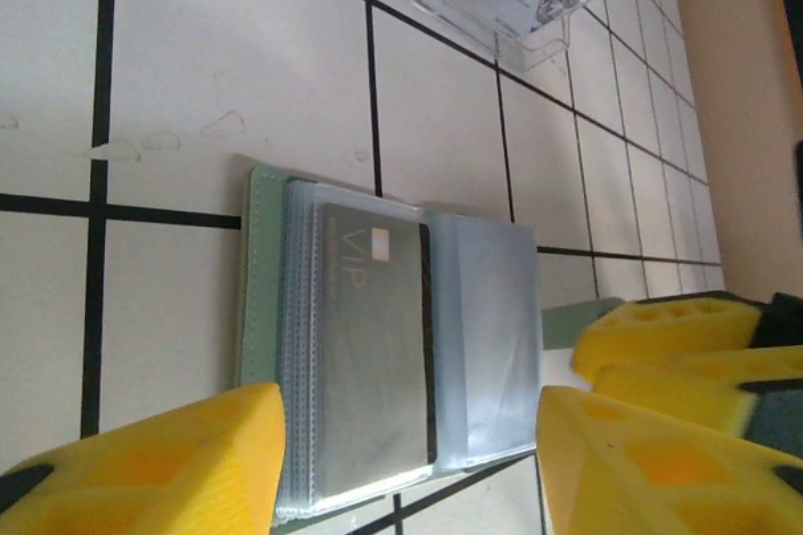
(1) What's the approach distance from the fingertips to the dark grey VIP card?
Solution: 6.5 cm
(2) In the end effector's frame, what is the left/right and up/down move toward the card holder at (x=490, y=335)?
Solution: right by 3.6 cm / down by 7.1 cm
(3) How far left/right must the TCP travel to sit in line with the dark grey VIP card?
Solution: left by 1.1 cm
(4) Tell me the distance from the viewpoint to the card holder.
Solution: 22.3 cm
